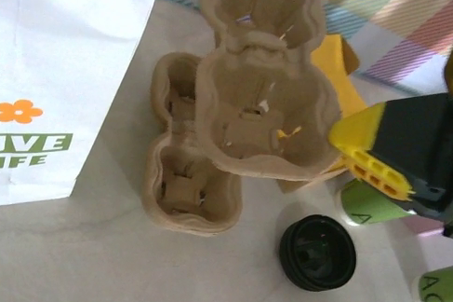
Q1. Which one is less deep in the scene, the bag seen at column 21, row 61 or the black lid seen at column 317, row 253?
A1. bag

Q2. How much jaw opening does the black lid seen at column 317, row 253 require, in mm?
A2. 93

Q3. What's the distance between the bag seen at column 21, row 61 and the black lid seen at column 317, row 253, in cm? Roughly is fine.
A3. 38

